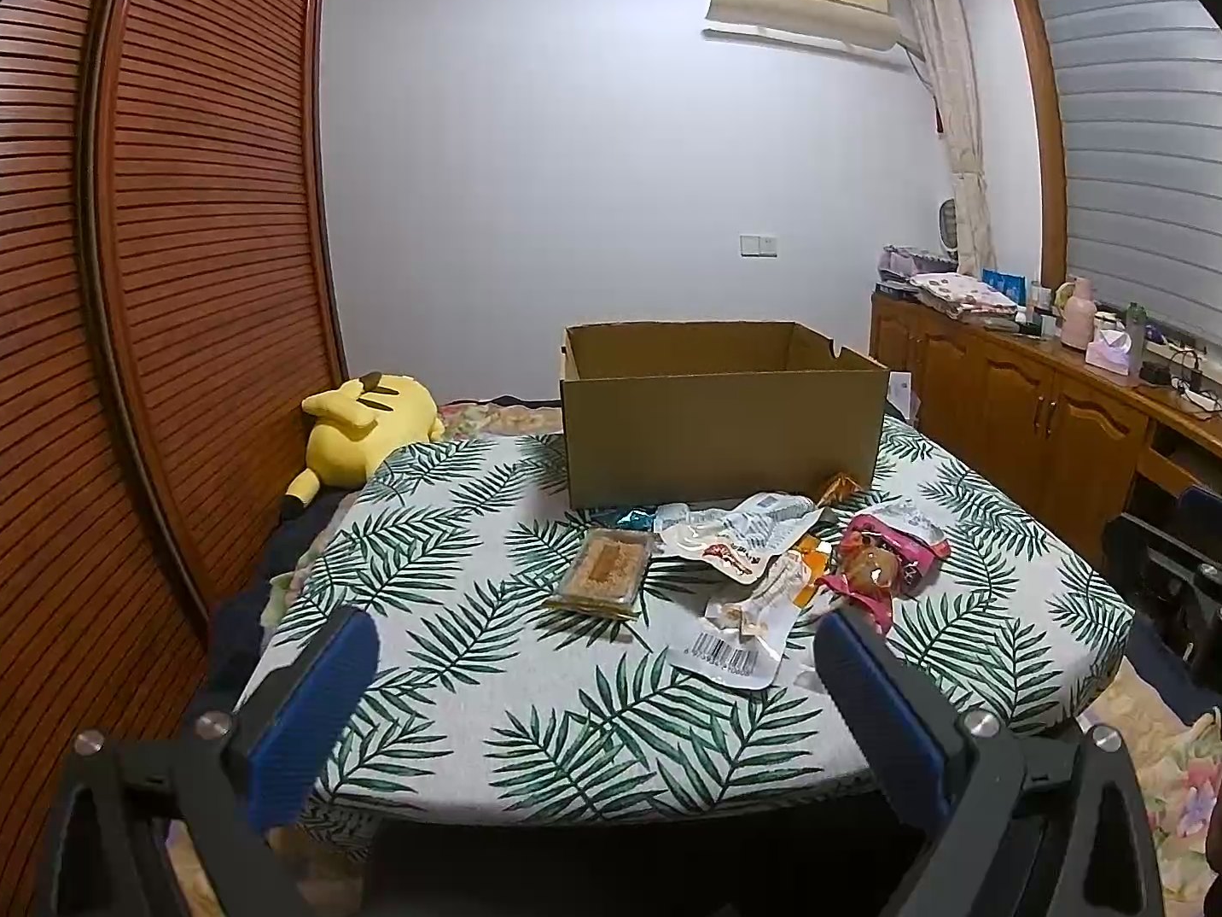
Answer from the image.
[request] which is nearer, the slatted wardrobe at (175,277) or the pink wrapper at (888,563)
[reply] The pink wrapper is the nearer one.
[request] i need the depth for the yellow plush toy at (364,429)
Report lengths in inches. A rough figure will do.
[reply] About 39 inches from the camera.
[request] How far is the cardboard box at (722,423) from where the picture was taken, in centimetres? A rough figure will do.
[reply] Roughly 44 centimetres.
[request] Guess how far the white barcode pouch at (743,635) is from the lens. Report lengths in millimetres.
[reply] 297 millimetres or so.
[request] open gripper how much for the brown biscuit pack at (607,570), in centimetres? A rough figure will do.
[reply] It's about 5 centimetres across.
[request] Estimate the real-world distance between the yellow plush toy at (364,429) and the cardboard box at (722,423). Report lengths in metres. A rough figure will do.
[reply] About 0.81 metres, straight-line.
